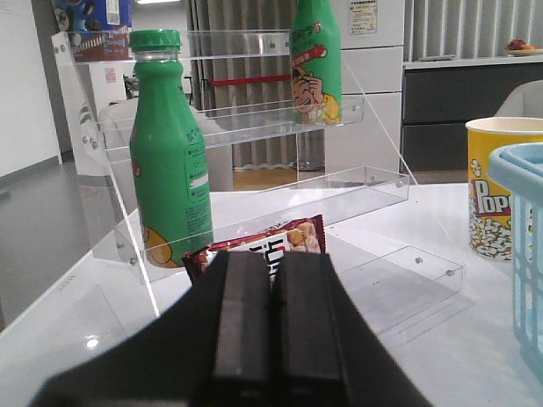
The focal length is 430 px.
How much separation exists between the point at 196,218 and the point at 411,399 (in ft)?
1.082

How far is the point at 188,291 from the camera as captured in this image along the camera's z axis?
95 mm

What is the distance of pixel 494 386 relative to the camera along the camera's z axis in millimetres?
374

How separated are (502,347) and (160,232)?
339 mm

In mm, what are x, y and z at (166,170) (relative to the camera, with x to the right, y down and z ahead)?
(-89, -28, 365)

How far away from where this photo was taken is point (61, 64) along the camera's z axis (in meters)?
0.463

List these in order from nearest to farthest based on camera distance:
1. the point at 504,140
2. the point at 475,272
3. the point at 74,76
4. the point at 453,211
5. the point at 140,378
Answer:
the point at 140,378
the point at 74,76
the point at 504,140
the point at 475,272
the point at 453,211

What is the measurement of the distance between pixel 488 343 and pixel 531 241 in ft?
0.424

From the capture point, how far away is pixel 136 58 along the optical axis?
13.85 inches

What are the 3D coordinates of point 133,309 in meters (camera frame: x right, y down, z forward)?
(-0.164, 0.126, 0.521)

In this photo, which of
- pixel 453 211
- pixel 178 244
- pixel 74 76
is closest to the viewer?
pixel 178 244

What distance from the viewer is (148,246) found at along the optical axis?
0.394 metres

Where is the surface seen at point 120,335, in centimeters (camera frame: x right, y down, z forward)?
(-16.2, 14.1, 47.4)

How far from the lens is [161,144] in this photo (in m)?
0.359

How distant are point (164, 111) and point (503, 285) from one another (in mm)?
440

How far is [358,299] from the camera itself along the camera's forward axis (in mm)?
515

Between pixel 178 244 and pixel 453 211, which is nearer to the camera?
pixel 178 244

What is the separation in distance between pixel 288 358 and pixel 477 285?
1.712 feet

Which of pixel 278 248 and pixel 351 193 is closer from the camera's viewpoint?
pixel 278 248

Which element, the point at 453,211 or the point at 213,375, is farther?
the point at 453,211

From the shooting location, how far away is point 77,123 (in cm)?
47.6

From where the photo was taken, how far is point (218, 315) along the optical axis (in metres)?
0.086

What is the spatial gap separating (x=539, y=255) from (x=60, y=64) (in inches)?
19.55
